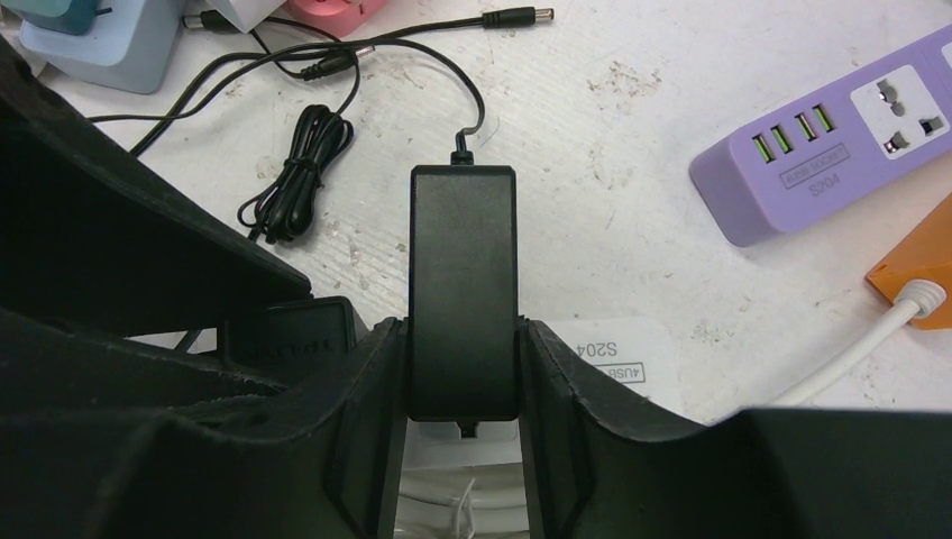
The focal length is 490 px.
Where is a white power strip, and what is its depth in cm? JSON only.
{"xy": [612, 357], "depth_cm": 18.2}
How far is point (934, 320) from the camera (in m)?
0.204
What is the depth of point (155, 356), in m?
0.078
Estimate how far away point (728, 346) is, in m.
0.214
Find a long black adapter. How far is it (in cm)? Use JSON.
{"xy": [461, 281], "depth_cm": 13.2}
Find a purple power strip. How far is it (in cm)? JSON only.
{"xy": [831, 146], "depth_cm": 20.2}
